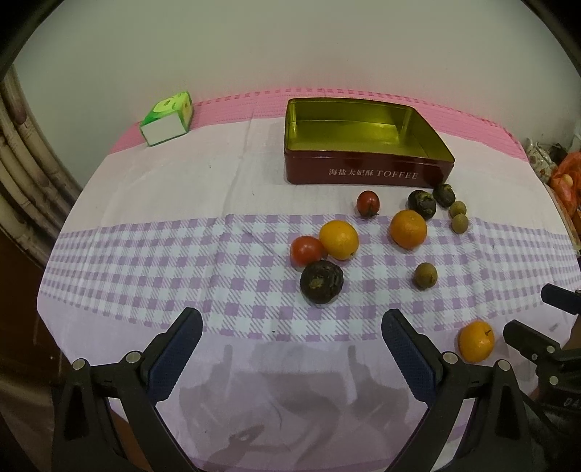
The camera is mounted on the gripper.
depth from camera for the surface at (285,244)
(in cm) 25.6
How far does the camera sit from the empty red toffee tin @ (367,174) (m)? 0.274
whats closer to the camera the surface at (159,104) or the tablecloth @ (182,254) tablecloth @ (182,254)
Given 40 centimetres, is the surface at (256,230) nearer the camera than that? yes
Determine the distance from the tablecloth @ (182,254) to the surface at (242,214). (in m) 0.093
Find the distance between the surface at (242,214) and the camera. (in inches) 11.1
